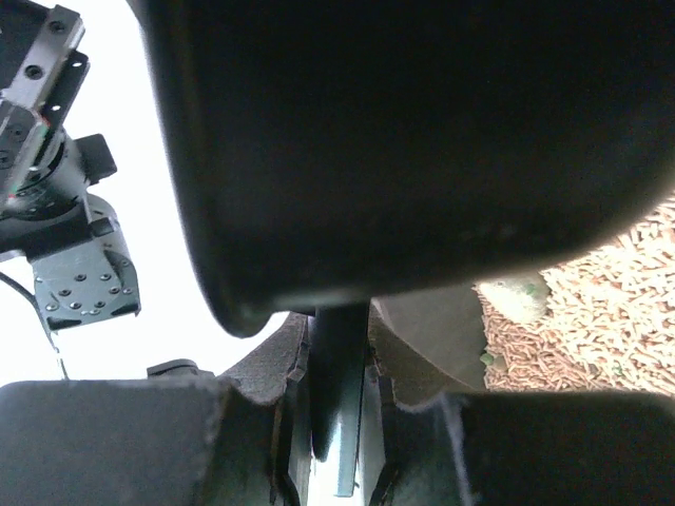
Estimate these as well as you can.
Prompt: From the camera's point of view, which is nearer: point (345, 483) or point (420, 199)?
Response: point (420, 199)

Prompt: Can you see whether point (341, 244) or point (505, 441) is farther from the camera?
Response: point (341, 244)

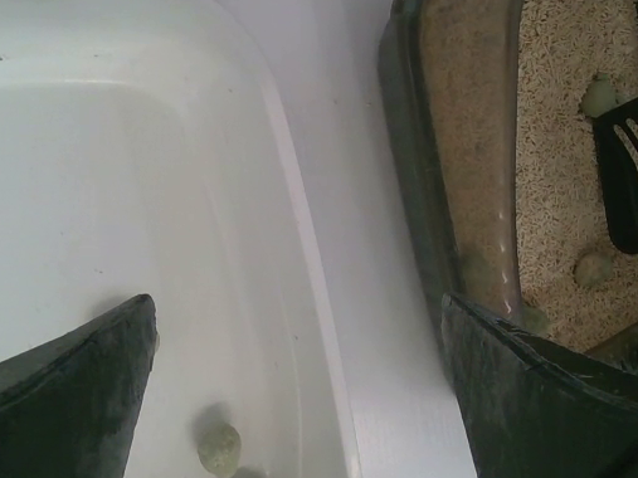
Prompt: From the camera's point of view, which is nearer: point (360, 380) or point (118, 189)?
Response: point (118, 189)

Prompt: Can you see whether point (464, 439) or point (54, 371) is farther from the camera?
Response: point (464, 439)

